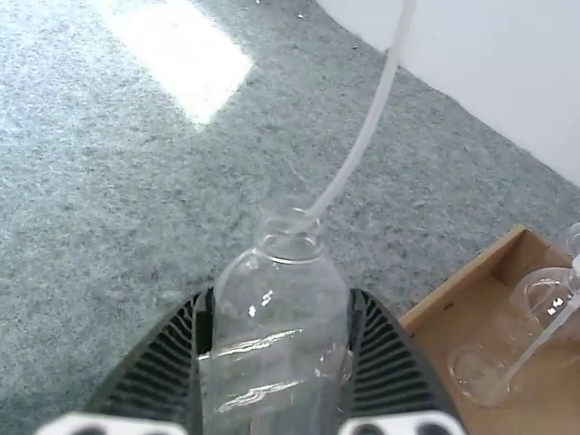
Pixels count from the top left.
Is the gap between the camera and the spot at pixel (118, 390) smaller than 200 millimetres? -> yes
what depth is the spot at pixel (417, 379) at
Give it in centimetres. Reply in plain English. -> In this image, the depth of the spot at pixel (417, 379) is roughly 9 centimetres.
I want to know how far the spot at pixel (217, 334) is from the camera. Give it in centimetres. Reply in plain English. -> The camera is separated from the spot at pixel (217, 334) by 12 centimetres.
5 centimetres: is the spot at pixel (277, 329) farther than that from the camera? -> yes
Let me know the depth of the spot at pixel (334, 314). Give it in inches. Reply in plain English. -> Seen from the camera, the spot at pixel (334, 314) lies at a depth of 5 inches.
